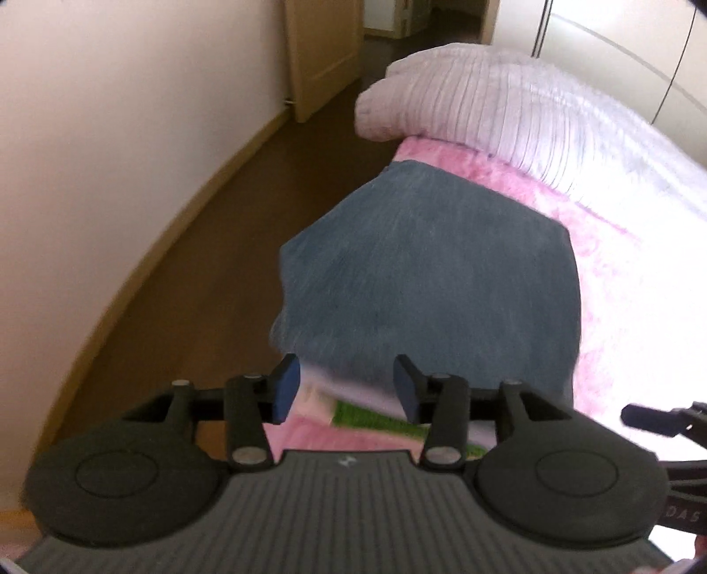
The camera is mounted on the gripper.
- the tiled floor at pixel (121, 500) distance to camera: Not visible.
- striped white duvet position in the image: (507, 92)
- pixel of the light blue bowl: Not in the image.
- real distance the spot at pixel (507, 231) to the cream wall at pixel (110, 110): 0.94 m.
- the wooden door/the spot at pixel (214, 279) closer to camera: The spot at pixel (214, 279).
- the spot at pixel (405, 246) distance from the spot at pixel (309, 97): 1.45 m.
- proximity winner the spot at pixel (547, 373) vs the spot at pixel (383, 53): The spot at pixel (547, 373).
